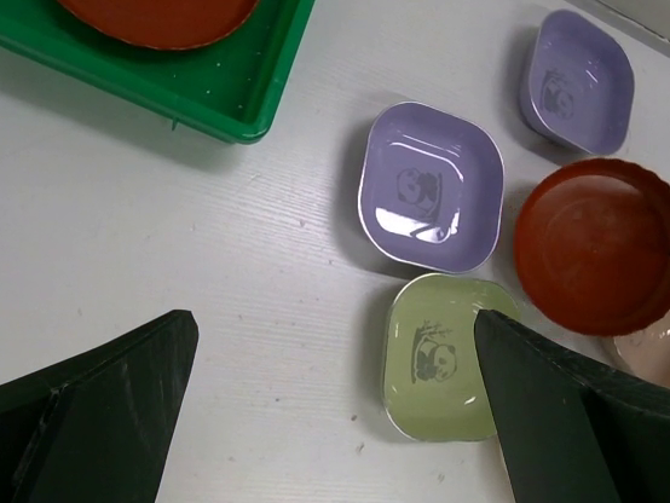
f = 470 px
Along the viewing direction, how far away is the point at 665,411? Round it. 7 cm.
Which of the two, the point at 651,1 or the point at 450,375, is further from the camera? The point at 651,1.
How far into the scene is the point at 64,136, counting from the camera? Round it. 35 cm.
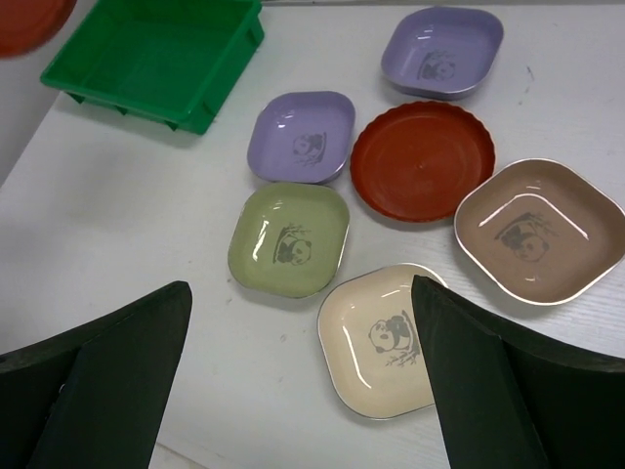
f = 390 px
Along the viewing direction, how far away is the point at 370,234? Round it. 47 cm.
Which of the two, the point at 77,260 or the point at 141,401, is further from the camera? The point at 77,260.
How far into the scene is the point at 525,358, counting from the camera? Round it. 7 cm.
